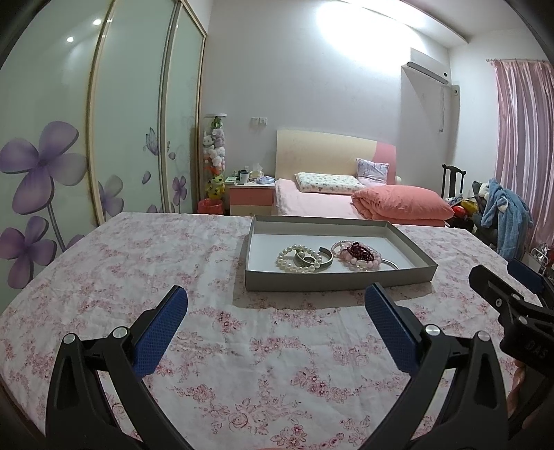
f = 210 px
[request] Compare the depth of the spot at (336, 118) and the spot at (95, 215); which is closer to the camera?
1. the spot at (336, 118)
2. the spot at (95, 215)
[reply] 2.
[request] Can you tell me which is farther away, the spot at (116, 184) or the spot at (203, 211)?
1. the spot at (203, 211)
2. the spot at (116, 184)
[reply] 1.
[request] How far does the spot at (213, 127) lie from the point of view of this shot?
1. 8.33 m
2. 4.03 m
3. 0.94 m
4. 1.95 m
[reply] 4.
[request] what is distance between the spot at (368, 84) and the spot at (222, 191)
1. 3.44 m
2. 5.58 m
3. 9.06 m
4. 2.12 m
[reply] 4.
